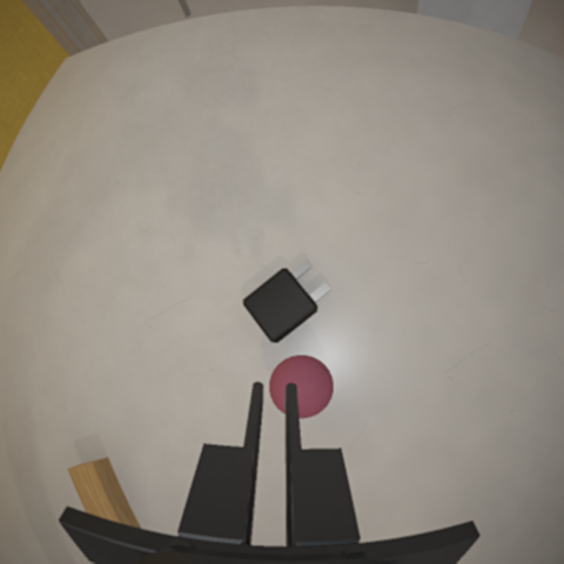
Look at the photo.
The ball has a depth from the camera of 18 cm.
Relative to where the gripper currently aims, the block lies 15 cm left and 15 cm down.
Between the spot at (x=522, y=458) and the plug, the end effector is closest to the plug.
The separation between the fingertips and the spot at (x=122, y=155) measures 31 cm.
Relative to my fingers, the ball is on my right.
In the gripper frame, the spot at (x=444, y=257)'s up/down displacement from the approach line is 4 cm up.
